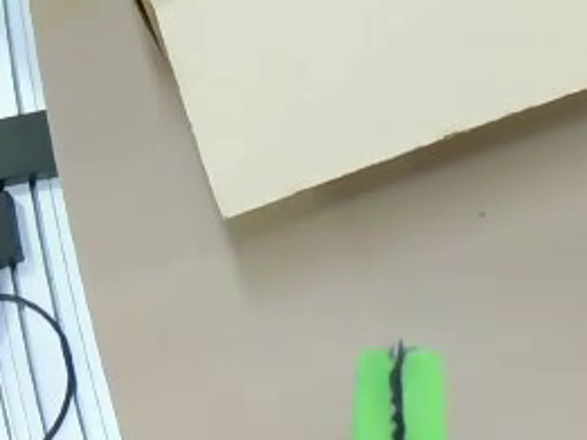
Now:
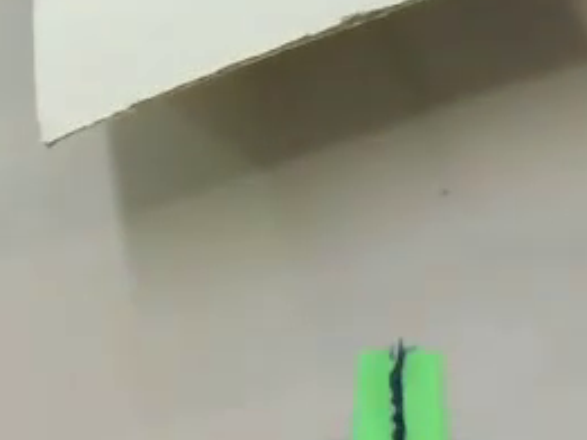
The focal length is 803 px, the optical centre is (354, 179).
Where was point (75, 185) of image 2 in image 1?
[178, 208]
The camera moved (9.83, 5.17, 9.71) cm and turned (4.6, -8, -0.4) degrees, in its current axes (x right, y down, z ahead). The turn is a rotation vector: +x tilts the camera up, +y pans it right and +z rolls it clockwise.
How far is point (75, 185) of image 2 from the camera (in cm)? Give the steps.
Same point in image 1: (178, 208)
Lens distortion: too large to triangulate
Depth: about 37.8 cm
